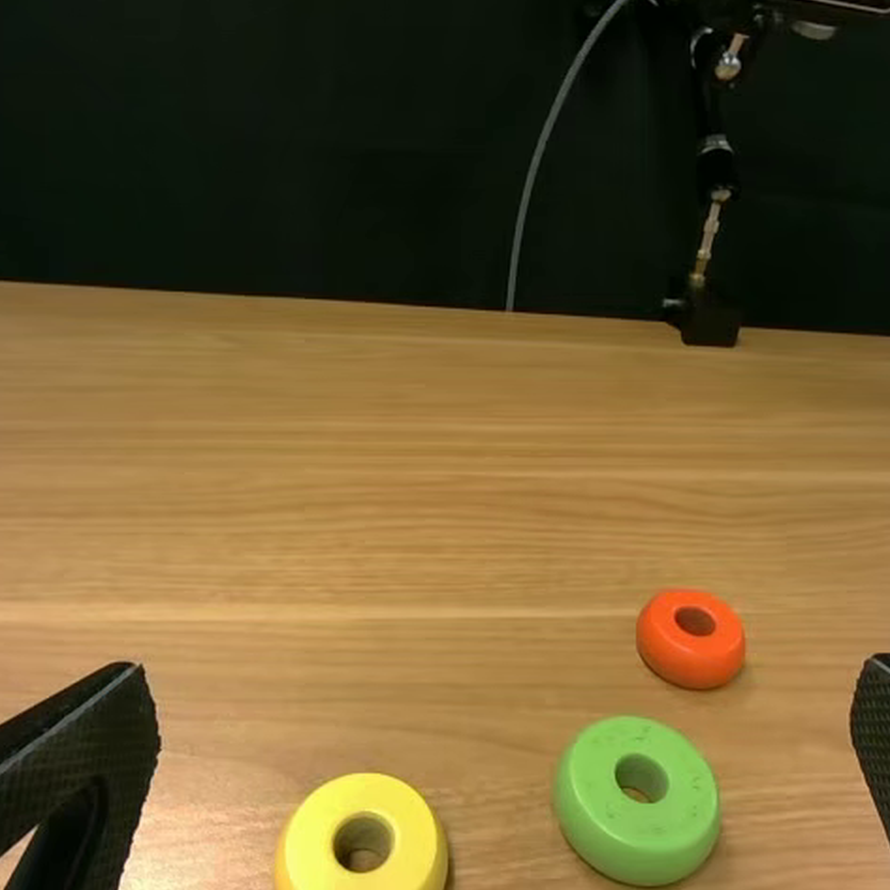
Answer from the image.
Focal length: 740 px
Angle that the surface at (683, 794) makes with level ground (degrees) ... 2
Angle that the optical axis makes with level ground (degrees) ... 31
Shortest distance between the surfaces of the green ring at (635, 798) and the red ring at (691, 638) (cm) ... 3.7
